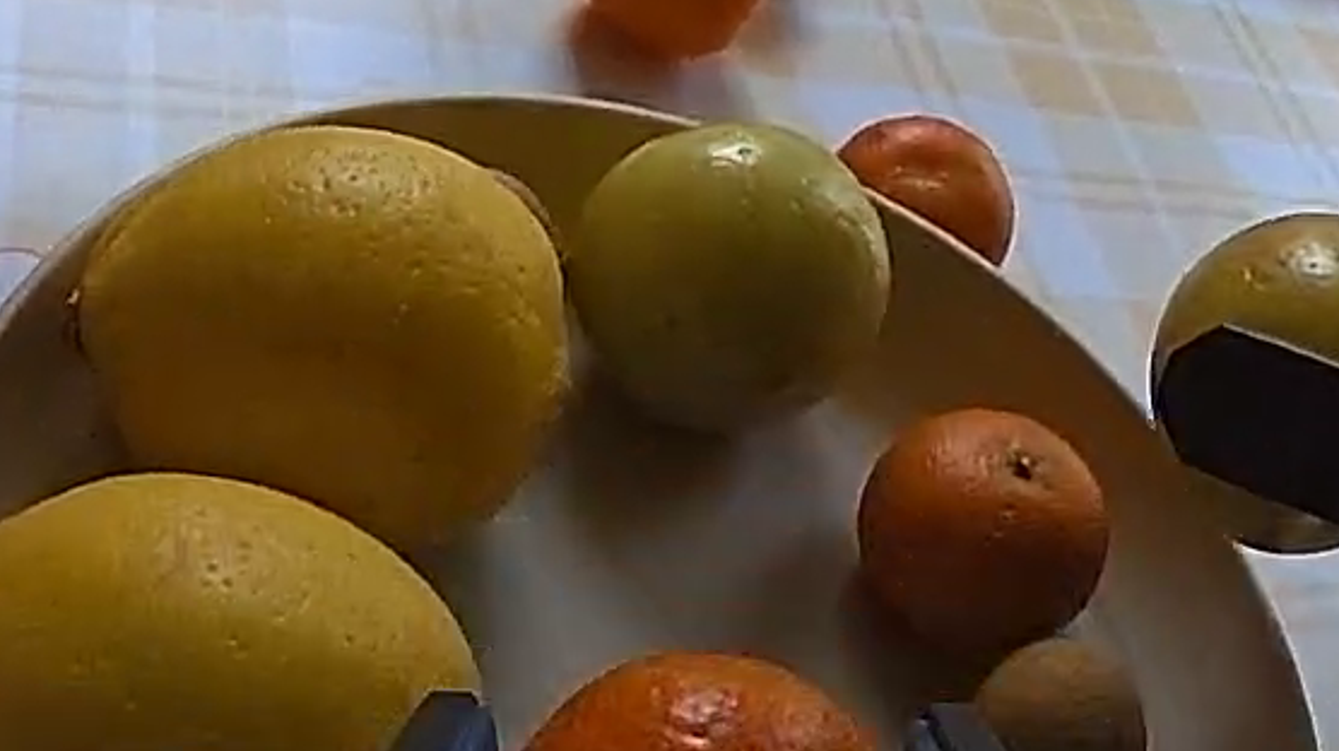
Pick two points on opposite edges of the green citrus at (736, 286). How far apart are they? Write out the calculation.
True size ≈ 4.4 cm
Opposite edges: (675, 131), (787, 412)
Apparent size = √((787 - 675)² + (412 - 131)²) = 302 px
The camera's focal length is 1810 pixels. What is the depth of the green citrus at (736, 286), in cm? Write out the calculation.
Depth = focal length × true size / apparent size = 1810 × 4.4 / 302 = 26.4 cm
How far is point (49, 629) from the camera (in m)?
0.169
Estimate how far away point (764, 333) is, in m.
0.258
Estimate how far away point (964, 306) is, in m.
0.294
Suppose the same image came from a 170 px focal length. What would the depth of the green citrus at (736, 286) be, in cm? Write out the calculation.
Depth = focal length × true size / apparent size = 170 × 4.4 / 302 = 2.5 cm
